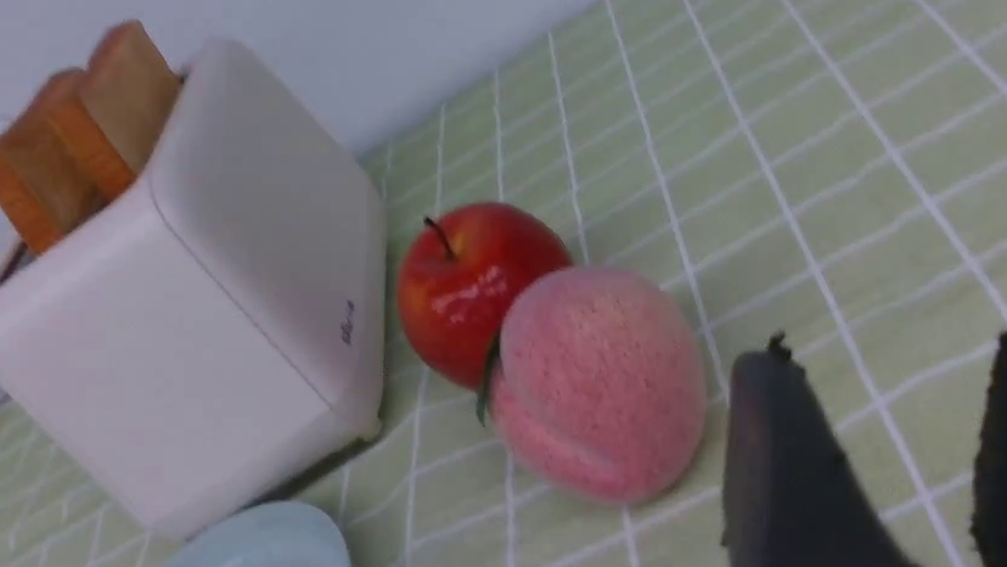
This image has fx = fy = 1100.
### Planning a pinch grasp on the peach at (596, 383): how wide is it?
The real width of the peach at (596, 383) is roughly 71 mm.

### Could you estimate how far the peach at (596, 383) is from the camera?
The scene depth at the peach at (596, 383) is 365 mm.

